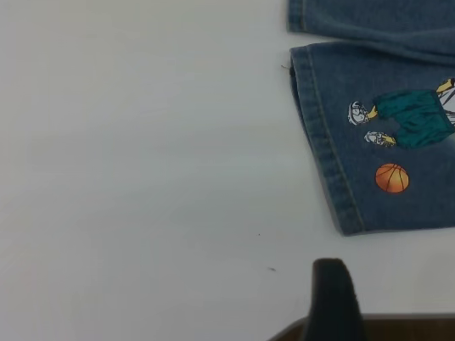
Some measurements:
The denim near (417, 29) is offset from the orange ball near (390, 176), in the camera's directions, by 0.041 meters right, 0.137 meters up and 0.067 meters forward.
For the hem near (306, 92) to get to the denim near (417, 29), it must be dragged across the image to the right.
